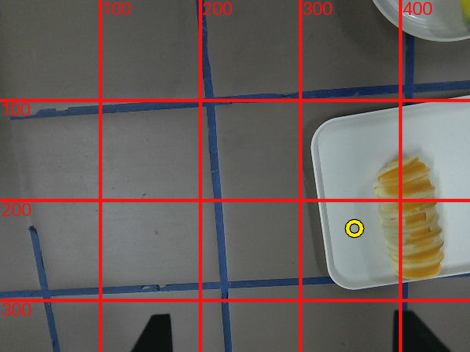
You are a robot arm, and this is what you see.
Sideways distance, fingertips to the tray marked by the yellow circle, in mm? About 116 millimeters to the right.
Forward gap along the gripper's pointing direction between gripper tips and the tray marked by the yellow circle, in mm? Approximately 305 millimeters.
